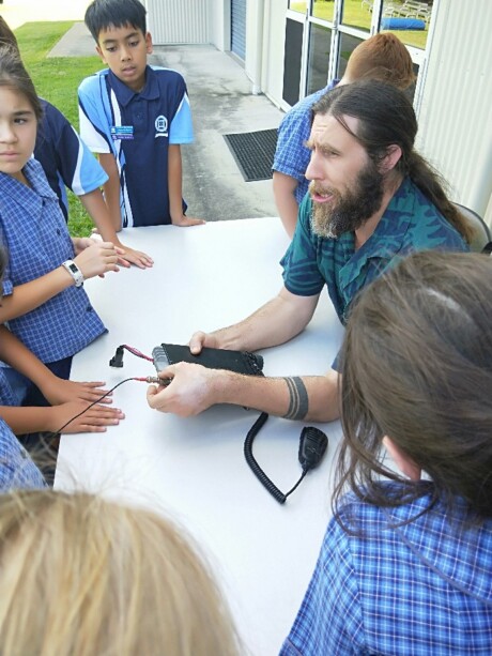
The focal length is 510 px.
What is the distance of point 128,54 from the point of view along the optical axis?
6.91 ft

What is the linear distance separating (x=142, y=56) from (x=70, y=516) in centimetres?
217

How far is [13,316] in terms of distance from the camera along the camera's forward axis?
1.34 m

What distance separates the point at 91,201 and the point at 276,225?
0.80 meters

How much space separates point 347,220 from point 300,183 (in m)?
0.77

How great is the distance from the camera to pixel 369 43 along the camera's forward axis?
201 centimetres

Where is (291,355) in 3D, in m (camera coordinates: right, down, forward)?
(0.13, 0.08, 1.50)

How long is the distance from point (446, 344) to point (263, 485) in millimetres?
611

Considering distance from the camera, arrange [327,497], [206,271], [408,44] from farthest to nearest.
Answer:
[408,44], [206,271], [327,497]

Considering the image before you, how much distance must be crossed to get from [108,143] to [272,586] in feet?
6.39

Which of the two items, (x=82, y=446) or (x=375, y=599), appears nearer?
(x=375, y=599)

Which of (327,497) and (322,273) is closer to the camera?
(327,497)

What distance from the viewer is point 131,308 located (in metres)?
1.66

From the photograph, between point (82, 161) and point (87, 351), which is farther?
point (82, 161)

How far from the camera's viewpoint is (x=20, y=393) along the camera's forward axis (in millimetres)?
1452

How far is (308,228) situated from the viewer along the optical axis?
1.56m

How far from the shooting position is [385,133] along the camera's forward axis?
1387 mm

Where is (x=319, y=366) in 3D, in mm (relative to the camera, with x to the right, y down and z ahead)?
(210, 110, 1451)

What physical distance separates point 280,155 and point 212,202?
2.63m

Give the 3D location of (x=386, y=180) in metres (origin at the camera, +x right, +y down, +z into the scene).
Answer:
(0.40, -0.42, 1.42)

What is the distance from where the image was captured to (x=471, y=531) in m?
0.63

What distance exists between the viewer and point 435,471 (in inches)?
24.8

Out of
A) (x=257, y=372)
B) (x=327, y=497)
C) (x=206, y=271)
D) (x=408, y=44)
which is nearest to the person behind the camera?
(x=327, y=497)
